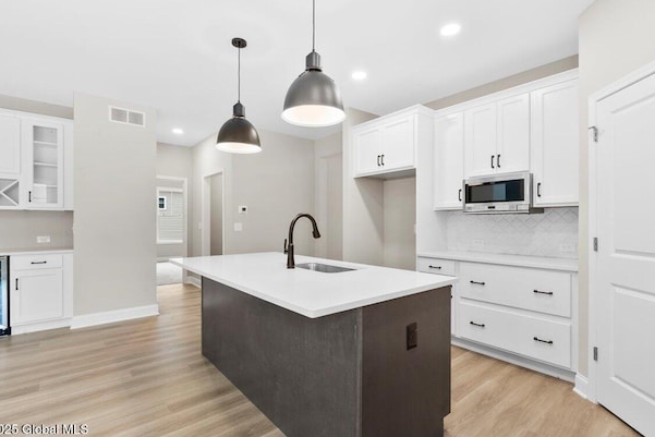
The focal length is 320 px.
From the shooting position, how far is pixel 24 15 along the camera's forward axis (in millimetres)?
2358

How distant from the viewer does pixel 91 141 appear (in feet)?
12.6

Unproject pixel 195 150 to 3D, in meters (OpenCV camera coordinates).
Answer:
(-2.61, -1.33, 6.36)

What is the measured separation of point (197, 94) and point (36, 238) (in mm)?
2735

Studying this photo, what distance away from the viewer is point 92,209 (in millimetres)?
3854

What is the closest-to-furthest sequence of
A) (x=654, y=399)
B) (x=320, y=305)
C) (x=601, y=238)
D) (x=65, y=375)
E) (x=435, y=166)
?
(x=320, y=305) → (x=654, y=399) → (x=601, y=238) → (x=65, y=375) → (x=435, y=166)

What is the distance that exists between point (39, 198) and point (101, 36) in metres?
2.35

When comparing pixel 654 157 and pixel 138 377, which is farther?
pixel 138 377

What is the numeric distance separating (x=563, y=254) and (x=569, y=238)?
0.16 m

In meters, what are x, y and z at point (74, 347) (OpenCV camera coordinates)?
(-2.51, 1.28, 3.20)

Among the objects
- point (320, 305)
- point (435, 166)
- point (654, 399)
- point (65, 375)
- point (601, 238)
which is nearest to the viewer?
point (320, 305)

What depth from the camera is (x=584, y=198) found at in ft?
7.67

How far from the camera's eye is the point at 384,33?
2597mm

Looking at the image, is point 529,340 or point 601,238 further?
point 529,340

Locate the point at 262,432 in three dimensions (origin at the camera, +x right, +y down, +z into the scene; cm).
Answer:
(-39, 126, 191)

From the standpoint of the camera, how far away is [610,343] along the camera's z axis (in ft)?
6.96

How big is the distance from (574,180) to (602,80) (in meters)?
0.79

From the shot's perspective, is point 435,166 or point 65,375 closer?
point 65,375

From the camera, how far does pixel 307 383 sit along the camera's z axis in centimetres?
174

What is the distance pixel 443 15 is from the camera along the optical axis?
2.37m

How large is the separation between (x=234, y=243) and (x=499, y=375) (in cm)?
391

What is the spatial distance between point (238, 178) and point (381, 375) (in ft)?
13.8

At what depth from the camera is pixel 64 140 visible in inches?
154
